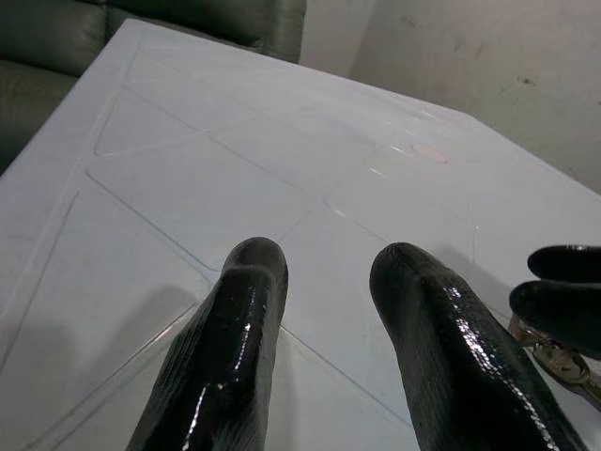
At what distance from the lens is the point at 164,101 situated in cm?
34.4

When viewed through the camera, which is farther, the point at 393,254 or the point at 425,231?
the point at 425,231

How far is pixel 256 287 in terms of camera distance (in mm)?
73

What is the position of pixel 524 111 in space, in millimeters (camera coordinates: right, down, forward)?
(578, -296, 1014)

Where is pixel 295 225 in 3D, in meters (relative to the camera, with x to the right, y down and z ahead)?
(-0.007, 0.002, 0.231)

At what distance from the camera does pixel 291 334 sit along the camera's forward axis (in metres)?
0.15

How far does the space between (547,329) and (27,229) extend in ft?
0.76

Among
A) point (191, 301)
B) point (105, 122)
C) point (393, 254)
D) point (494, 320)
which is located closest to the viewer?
point (494, 320)

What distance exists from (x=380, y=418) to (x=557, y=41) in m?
1.15

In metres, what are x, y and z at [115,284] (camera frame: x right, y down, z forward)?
(-0.076, 0.024, 0.149)

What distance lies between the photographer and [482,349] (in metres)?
0.06

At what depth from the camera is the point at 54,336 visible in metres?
0.12

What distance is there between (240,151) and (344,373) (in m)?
0.20

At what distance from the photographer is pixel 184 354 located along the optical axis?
0.06 m

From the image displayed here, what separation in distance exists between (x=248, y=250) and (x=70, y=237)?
0.362 ft

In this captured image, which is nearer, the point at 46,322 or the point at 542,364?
the point at 46,322

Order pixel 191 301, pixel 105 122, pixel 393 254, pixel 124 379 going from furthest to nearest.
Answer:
pixel 105 122, pixel 191 301, pixel 124 379, pixel 393 254

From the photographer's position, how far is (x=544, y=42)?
987mm

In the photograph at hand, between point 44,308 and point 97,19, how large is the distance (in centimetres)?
133.6

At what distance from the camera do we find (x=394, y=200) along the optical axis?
31.4 cm

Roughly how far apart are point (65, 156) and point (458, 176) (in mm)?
384

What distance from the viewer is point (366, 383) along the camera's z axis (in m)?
0.14

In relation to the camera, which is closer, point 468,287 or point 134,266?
point 468,287
